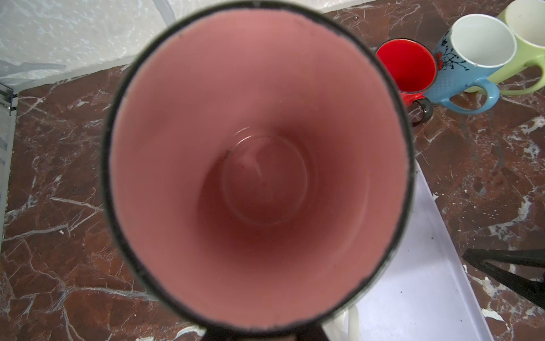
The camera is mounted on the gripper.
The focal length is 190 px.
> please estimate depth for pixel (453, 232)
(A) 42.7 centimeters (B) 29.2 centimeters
B
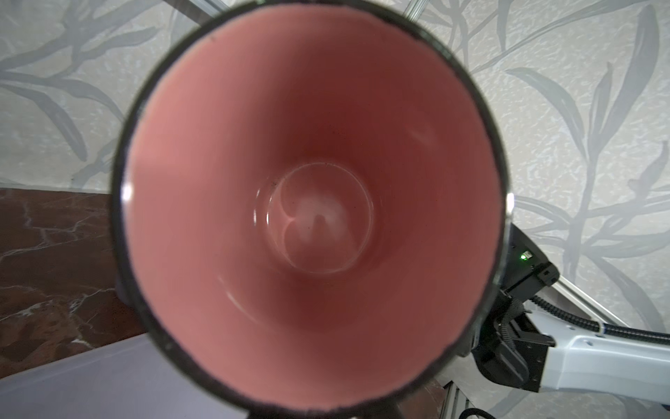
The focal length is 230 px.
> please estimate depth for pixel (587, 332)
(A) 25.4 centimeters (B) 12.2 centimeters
A
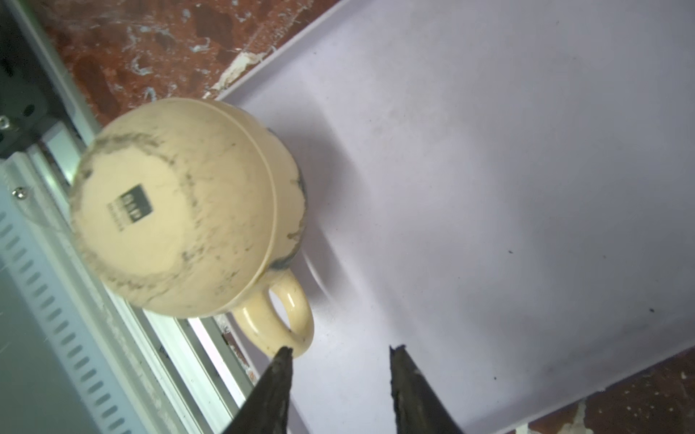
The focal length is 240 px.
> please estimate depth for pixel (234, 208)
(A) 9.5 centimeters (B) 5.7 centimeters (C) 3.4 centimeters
A
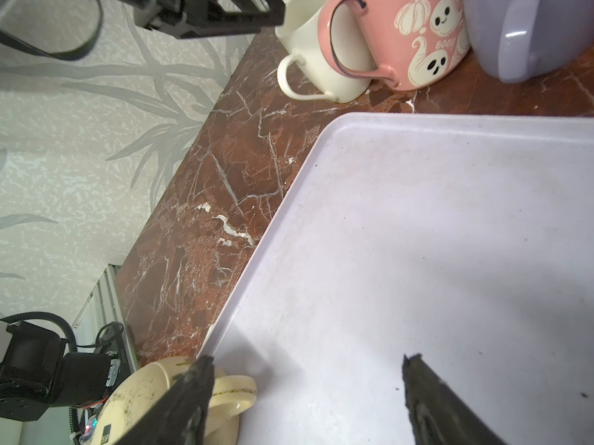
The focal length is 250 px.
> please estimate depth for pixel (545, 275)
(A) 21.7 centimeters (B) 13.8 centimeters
B
